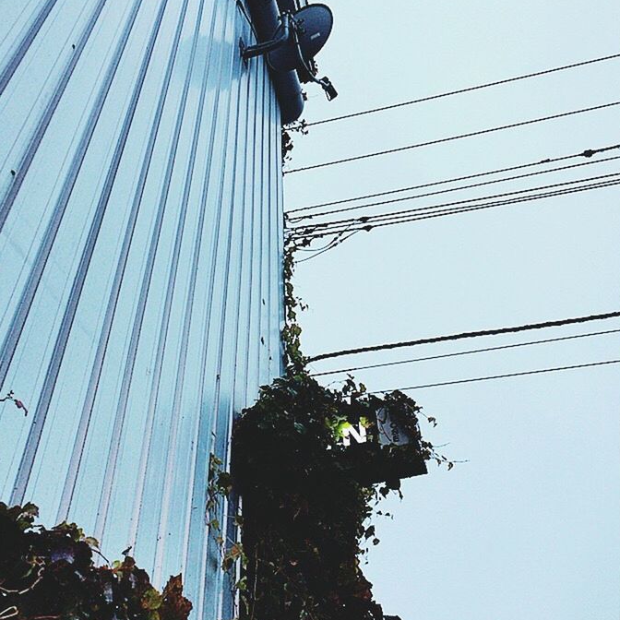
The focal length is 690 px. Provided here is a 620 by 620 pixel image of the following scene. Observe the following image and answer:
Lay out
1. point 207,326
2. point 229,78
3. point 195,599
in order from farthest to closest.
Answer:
point 229,78 > point 207,326 > point 195,599

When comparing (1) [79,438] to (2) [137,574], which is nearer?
(2) [137,574]

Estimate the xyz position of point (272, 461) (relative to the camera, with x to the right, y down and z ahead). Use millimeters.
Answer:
(-181, 734, 3318)

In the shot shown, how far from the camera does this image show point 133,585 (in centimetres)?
147

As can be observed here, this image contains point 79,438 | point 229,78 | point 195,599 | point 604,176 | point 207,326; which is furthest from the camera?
point 604,176

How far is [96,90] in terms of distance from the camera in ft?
8.98

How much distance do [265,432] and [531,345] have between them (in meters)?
3.32

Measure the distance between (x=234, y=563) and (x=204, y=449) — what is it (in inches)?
21.9

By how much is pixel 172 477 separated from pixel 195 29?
290cm

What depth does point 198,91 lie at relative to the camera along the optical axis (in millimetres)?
4058

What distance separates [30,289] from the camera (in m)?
1.98

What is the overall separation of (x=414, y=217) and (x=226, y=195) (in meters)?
3.18

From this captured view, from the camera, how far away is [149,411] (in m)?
2.56

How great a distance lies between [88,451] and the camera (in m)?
2.08

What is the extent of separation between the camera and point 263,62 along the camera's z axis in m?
6.21

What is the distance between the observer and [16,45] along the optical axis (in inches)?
89.3

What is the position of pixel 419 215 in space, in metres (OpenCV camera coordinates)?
(1.11, -0.96, 6.96)

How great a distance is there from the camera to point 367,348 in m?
5.51

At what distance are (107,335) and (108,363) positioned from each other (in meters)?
0.10

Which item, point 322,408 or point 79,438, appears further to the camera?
point 322,408

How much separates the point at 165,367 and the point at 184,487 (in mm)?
492

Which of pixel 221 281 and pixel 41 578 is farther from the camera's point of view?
pixel 221 281

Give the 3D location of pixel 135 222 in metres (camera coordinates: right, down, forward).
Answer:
(-0.71, -0.35, 2.78)
